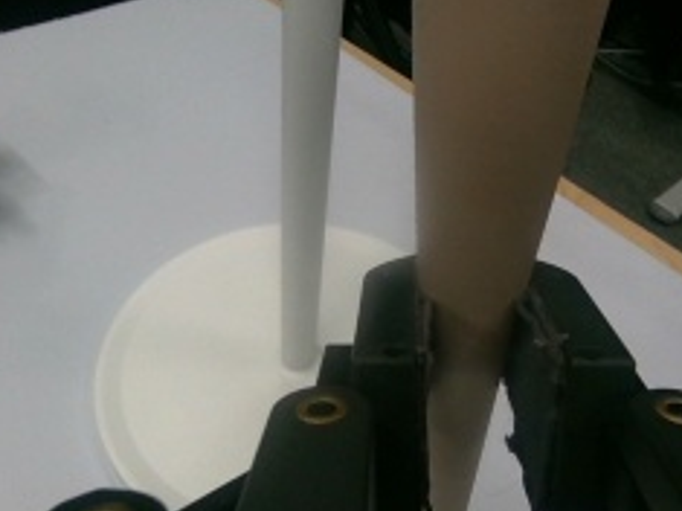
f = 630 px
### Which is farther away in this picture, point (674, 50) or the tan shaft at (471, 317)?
point (674, 50)

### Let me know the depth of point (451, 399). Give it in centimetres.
~10.2 cm

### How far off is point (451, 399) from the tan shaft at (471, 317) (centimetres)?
~2.0 cm

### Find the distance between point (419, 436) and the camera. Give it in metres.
~0.077 m

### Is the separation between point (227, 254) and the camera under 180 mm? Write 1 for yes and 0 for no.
0

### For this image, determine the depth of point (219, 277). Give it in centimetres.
~38.4 cm

